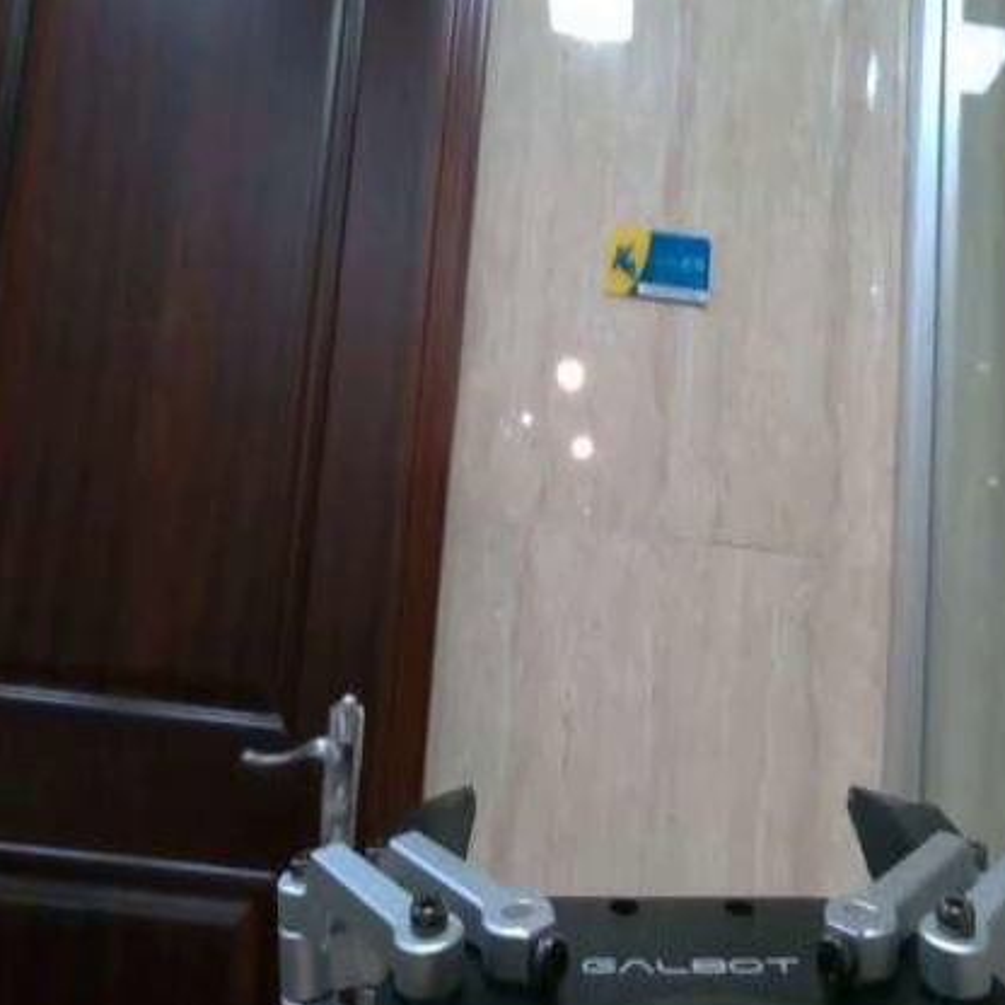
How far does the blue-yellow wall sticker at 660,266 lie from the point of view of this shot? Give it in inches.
35.6 inches
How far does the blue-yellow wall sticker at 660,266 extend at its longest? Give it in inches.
4.7 inches
